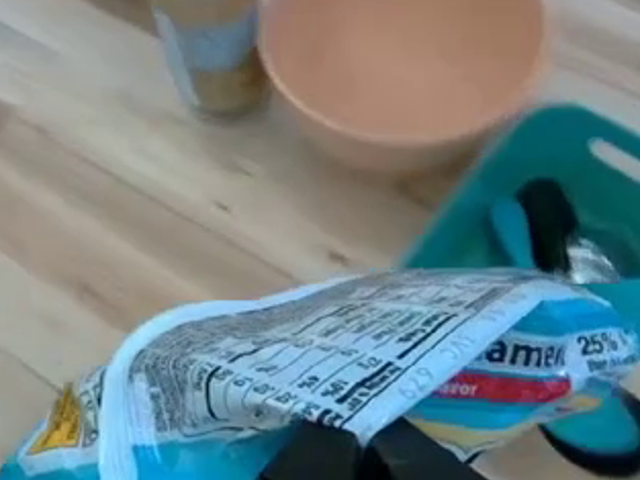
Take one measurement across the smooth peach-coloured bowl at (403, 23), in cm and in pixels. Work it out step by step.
Physical size ~ 14.1 cm
Edge pixels: (262, 57), (542, 57)
Size in the image = 542 - 262 = 280 px
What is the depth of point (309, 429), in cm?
9.0
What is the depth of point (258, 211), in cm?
39.2
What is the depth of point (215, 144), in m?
0.411
